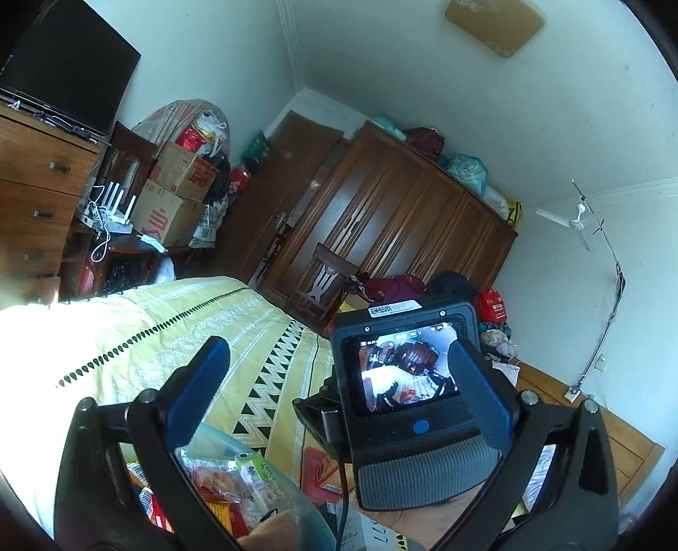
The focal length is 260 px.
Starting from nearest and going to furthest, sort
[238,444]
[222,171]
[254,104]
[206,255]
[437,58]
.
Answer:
[238,444], [437,58], [222,171], [254,104], [206,255]

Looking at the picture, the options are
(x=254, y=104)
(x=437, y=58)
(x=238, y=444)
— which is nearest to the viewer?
(x=238, y=444)

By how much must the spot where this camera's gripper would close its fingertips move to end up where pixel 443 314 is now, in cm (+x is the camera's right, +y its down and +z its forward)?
(5.8, -1.1, -0.2)

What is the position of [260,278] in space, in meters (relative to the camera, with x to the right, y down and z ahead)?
(-0.682, 0.088, 2.354)

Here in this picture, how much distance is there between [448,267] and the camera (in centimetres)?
221.5

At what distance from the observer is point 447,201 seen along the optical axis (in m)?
2.179

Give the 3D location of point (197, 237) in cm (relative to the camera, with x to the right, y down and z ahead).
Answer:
(-102.3, -22.9, 174.6)

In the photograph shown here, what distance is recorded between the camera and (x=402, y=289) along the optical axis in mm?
1875

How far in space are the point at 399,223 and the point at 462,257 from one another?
68.9 centimetres

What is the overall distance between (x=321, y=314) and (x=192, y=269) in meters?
1.235

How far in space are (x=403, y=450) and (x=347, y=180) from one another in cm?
223.3

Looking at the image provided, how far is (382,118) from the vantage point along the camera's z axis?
2.175 meters

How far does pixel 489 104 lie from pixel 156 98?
7.080 ft

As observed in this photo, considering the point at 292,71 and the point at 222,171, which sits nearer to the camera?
the point at 222,171

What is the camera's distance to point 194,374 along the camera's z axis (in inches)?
3.15

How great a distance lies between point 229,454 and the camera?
0.892 ft

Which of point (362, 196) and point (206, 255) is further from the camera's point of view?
point (206, 255)

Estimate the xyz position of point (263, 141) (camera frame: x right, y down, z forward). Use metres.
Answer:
(-0.748, -1.337, 2.443)

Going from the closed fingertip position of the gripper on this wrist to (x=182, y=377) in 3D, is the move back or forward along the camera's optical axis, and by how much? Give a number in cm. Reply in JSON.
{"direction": "back", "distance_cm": 5.4}

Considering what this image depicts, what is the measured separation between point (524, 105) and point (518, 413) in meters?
1.916

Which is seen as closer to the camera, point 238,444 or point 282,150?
point 238,444

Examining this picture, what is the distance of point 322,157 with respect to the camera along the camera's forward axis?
2.397 meters

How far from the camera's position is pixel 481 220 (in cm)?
218.5

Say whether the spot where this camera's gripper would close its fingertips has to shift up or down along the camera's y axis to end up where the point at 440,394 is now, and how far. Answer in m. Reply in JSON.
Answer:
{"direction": "down", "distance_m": 0.031}

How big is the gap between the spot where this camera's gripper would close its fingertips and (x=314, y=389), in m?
0.775

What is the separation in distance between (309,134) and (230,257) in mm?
1522

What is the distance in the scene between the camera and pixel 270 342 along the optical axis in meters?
0.940
